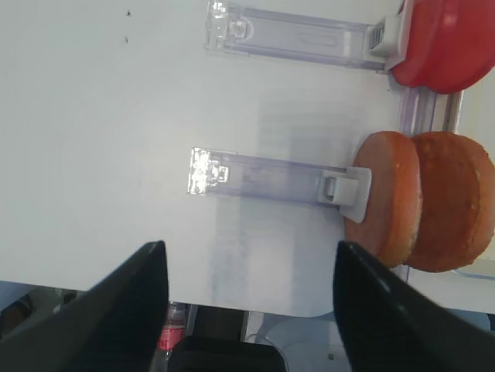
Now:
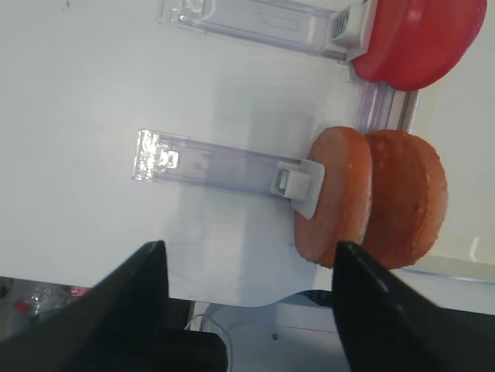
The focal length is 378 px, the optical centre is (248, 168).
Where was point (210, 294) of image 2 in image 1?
[261, 302]
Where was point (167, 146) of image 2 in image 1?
[217, 162]
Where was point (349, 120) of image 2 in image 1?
[392, 127]
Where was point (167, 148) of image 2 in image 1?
[218, 163]
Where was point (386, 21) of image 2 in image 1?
[422, 28]
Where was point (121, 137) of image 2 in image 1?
[176, 156]
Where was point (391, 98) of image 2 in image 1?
[433, 104]
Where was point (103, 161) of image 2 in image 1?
[160, 179]
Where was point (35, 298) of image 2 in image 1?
hidden
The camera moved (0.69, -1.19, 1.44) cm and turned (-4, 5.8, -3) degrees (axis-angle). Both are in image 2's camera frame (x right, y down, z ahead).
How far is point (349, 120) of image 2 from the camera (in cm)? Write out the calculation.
In image 1: (392, 127)
Lens distortion: small
With the camera's turn undone = (392, 127) rotated by (4, -5.8, 3) degrees = (353, 108)
Shift in y = 108 - 120 = -12 px
Pixels from centre = 108 - 168 = -60 px
Depth = (focal length * move down - pixels from centre * move ahead) / shift = (378 * (-1.19) - (-60) * 1.44) / (-12) = (-449.82 - (-86.4)) / (-12) = -363.42 / (-12) = 30.3 cm
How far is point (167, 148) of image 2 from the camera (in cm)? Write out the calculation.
In image 1: (218, 163)
Lens distortion: small
With the camera's turn undone = (218, 163) rotated by (4, -5.8, 3) degrees = (180, 134)
Shift in y = 134 - 148 = -14 px
Pixels from centre = 134 - 168 = -34 px
Depth = (focal length * move down - pixels from centre * move ahead) / shift = (378 * (-1.19) - (-34) * 1.44) / (-14) = (-449.82 - (-48.96)) / (-14) = -400.86 / (-14) = 28.6 cm
